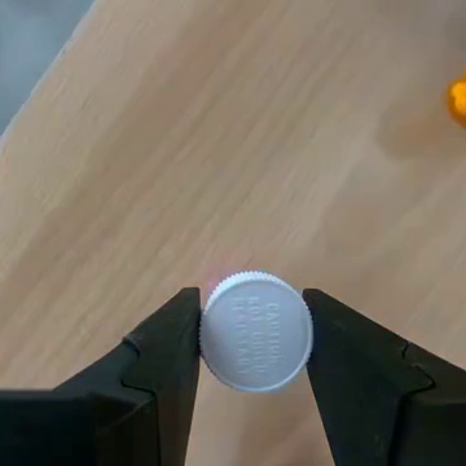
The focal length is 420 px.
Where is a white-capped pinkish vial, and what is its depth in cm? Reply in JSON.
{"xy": [255, 329], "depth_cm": 9.3}
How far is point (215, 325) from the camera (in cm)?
9.3
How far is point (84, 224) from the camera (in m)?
0.156
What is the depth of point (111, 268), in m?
0.156
